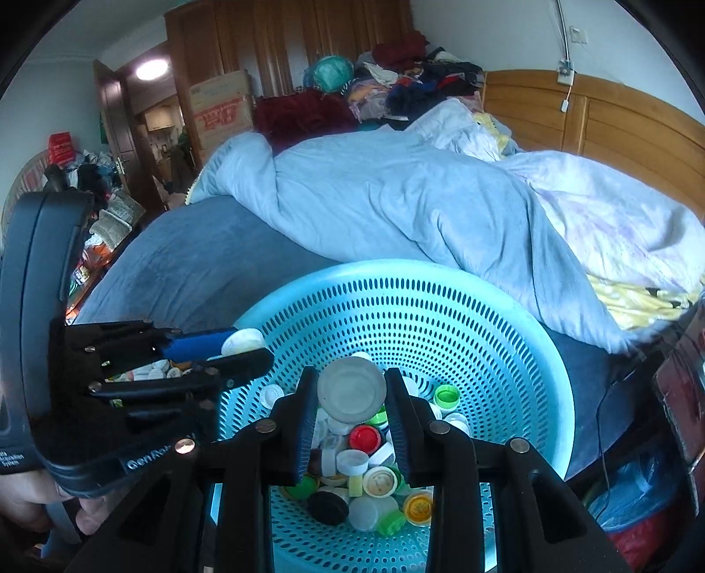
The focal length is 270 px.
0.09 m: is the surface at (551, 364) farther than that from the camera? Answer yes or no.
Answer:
Yes.
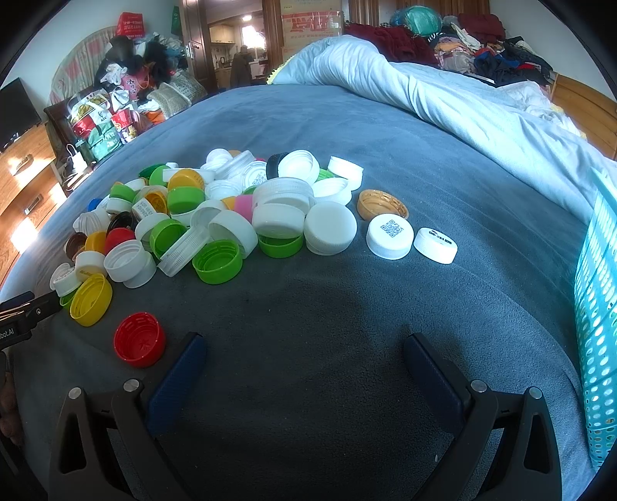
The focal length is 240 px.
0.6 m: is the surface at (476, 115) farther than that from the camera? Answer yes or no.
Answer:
No.
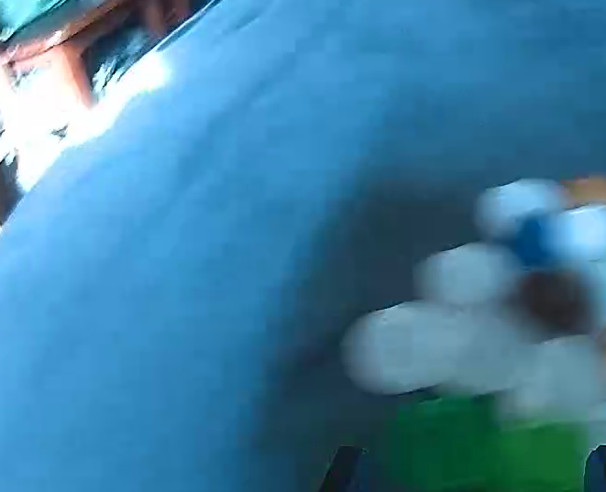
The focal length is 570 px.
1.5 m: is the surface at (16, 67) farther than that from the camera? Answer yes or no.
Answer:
No.
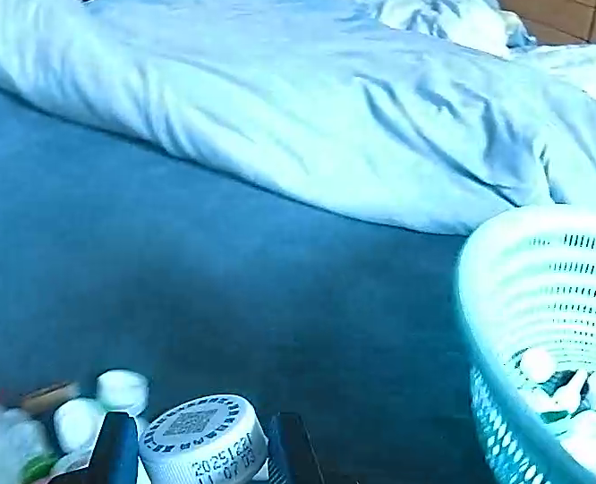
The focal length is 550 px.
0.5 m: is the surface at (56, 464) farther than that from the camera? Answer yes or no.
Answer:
No.
